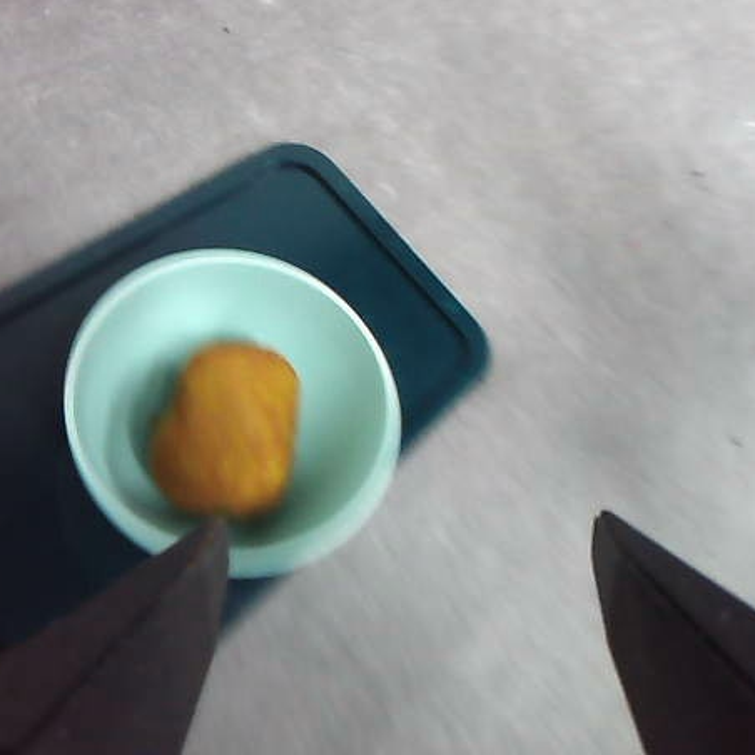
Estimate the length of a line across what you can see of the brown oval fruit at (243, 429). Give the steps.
Physical size: about 5.6 cm
Edges: (156, 421), (294, 435)
Size in the image = sqrt((294 - 156)^2 + (435 - 421)^2) = 139 px
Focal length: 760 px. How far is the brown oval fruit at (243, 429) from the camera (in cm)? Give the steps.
Depth = focal length * physical size / size in the image = 760 * 5.6 / 139 = 30.6 cm
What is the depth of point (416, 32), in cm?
48.6
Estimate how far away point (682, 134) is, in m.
0.550
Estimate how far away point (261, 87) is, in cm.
41.9
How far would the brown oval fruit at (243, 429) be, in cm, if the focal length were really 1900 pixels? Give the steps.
Depth = focal length * physical size / size in the image = 1900 * 5.6 / 139 = 76.5 cm
